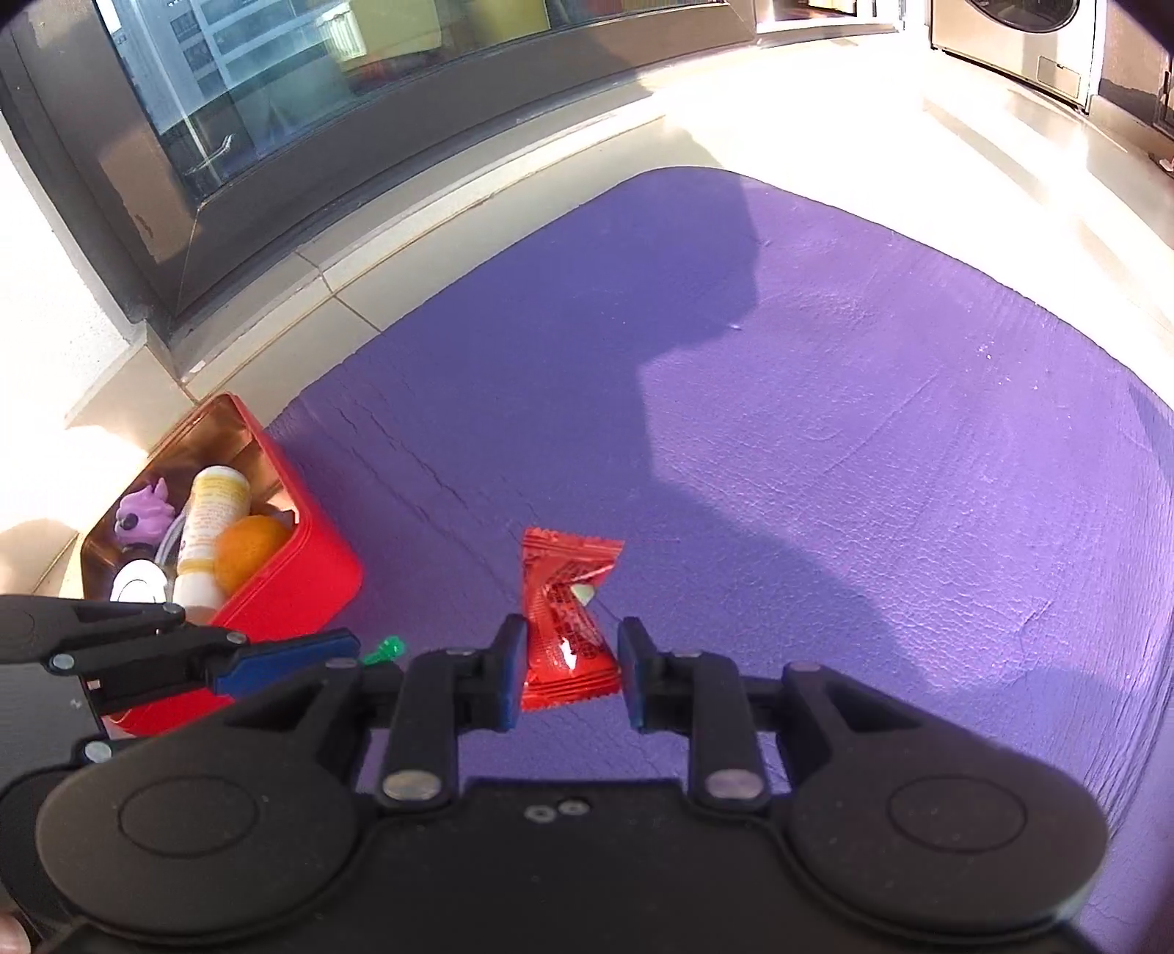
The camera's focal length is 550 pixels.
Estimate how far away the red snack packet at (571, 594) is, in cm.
15.0
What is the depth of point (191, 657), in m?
0.132
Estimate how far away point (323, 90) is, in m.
0.475
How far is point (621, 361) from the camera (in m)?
0.359
